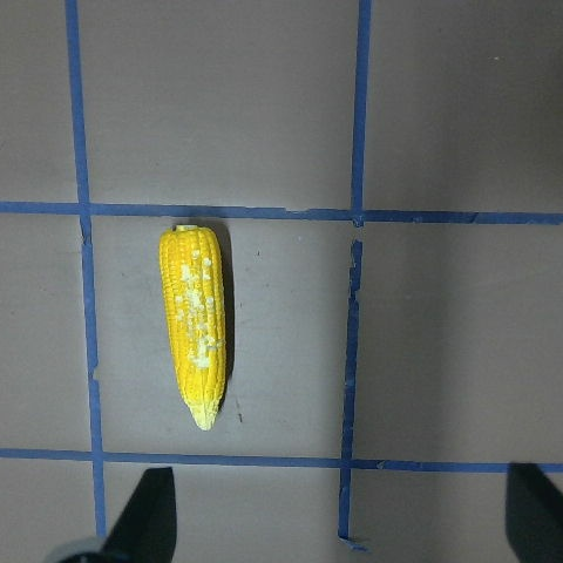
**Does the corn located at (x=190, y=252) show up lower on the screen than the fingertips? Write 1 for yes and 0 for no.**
0

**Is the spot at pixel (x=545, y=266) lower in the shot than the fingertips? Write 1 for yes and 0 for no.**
0

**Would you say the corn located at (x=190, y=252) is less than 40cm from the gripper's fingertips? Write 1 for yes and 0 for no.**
1

